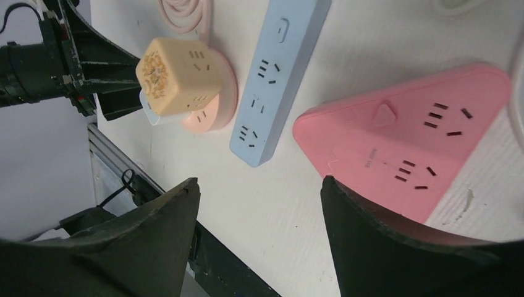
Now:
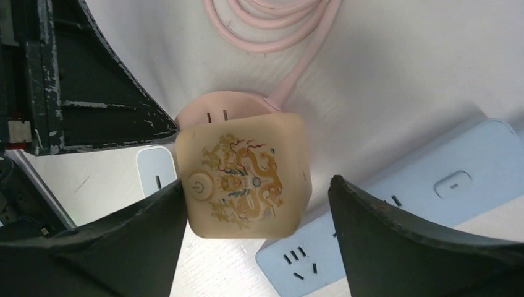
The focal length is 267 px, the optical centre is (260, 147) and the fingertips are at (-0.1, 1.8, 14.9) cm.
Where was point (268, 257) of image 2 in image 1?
[234, 143]
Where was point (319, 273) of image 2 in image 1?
[258, 136]
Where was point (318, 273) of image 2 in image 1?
[258, 136]
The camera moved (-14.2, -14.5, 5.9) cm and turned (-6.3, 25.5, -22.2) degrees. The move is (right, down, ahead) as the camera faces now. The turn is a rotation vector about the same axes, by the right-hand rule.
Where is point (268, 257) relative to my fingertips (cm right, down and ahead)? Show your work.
Match in image 1: (234, 143)
Lens distortion: small
With the camera's turn undone = (234, 143) rotated by (6.3, -25.5, 22.2) degrees = (112, 74)
Parallax in y = 74 - 257 = -183 px
Pixels from centre = 74 - 147 = -73 px
Depth = (focal length × move down - pixels from centre × move ahead) / parallax = (267 × (-14.5) - (-73) × 5.9) / (-183) = (-3871.5 - (-430.7)) / (-183) = -3440.8 / (-183) = 18.8 cm
Right of the camera = (x - centre x) × depth / focal length = (268 - 260) × 18.8 / 267 = 0.6 cm
Down from the camera = (y - centre y) × depth / focal length = (257 - 147) × 18.8 / 267 = 7.7 cm
From the fingertips = (right, down, depth) - fingertips = (0.6, 7.7, 18.8) - (-0.1, 1.8, 14.9) = (0.7, 5.9, 3.9) cm
Between the fingers? no
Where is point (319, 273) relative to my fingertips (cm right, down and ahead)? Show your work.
Match in image 1: (258, 136)
Lens distortion: small
With the camera's turn undone = (258, 136) rotated by (6.3, -25.5, 22.2) degrees = (144, 79)
Parallax in y = 79 - 273 = -194 px
Pixels from centre = 79 - 147 = -68 px
Depth = (focal length × move down - pixels from centre × move ahead) / parallax = (267 × (-14.5) - (-68) × 5.9) / (-194) = (-3871.5 - (-401.2)) / (-194) = -3470.3 / (-194) = 17.9 cm
Right of the camera = (x - centre x) × depth / focal length = (319 - 260) × 17.9 / 267 = 4.0 cm
Down from the camera = (y - centre y) × depth / focal length = (273 - 147) × 17.9 / 267 = 8.4 cm
From the fingertips = (right, down, depth) - fingertips = (4.0, 8.4, 17.9) - (-0.1, 1.8, 14.9) = (4.1, 6.6, 3.0) cm
Between the fingers? no
